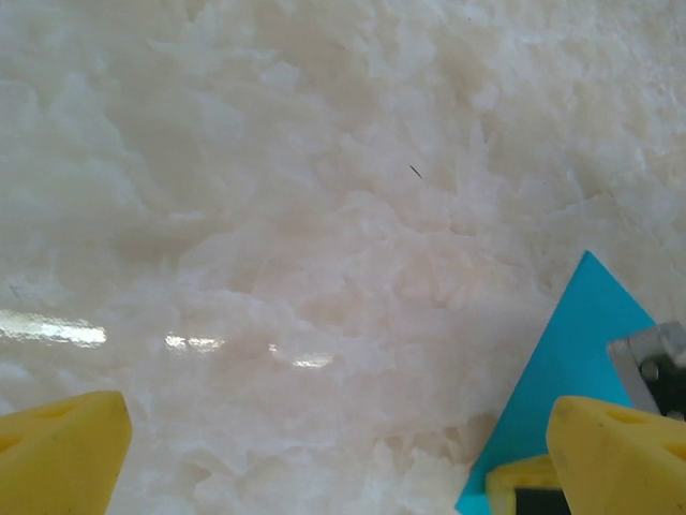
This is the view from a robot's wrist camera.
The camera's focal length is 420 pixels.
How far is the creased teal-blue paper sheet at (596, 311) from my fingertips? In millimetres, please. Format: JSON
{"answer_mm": 263}
